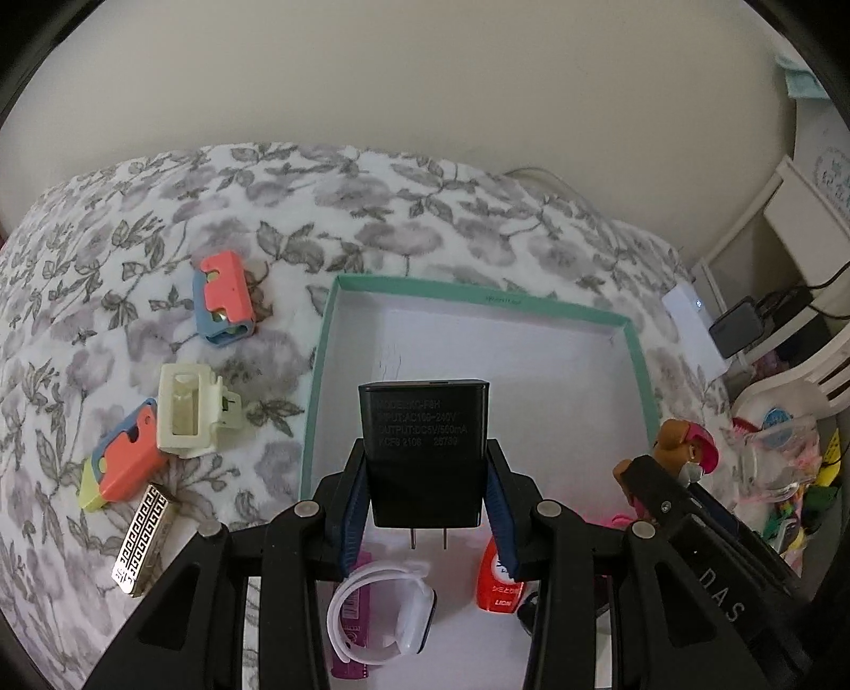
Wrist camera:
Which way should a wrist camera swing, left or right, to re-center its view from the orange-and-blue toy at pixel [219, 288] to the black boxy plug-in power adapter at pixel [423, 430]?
right

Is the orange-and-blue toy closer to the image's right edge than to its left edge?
no

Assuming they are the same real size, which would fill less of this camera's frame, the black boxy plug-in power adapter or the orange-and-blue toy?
the orange-and-blue toy

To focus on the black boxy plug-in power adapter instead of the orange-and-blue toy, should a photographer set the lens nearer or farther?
nearer

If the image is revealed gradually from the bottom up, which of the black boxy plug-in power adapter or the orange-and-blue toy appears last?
the orange-and-blue toy

